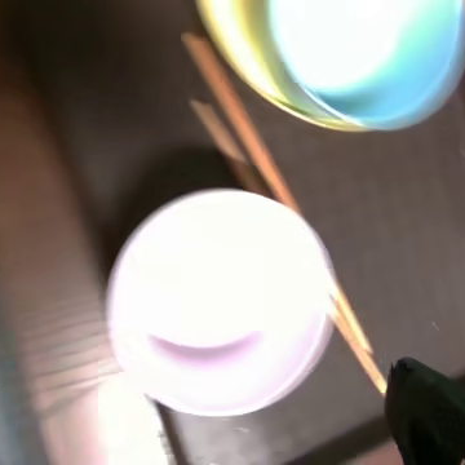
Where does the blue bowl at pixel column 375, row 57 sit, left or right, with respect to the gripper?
right

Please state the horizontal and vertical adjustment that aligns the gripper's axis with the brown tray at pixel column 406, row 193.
15.8 centimeters right; 3.3 centimeters down

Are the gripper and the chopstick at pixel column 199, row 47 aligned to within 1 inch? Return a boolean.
false

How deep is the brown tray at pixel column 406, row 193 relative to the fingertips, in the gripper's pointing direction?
21.0 centimeters

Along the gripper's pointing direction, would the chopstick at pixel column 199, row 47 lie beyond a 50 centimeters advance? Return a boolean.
false

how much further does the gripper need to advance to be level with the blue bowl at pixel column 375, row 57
23.4 centimeters

